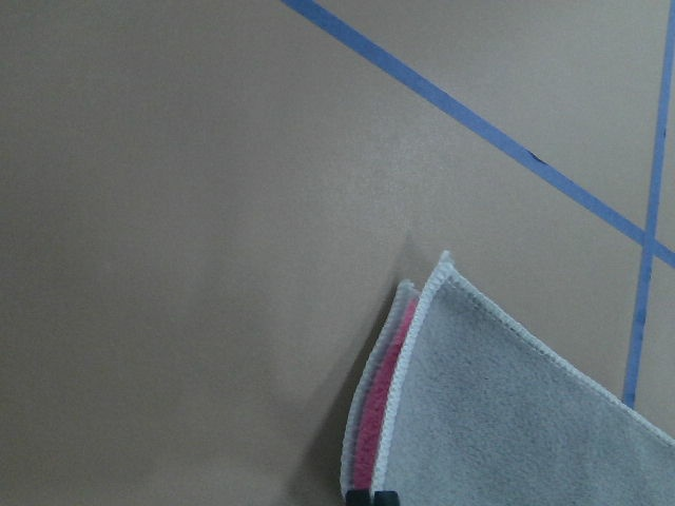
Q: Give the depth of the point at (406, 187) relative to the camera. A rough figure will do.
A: 23 centimeters
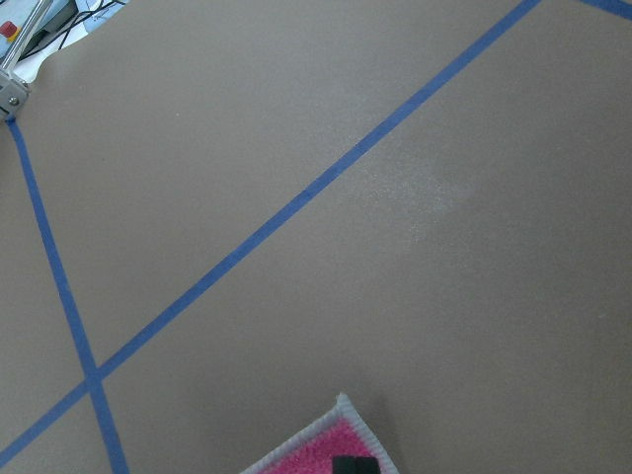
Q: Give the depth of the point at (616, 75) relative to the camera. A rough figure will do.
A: 25 centimeters
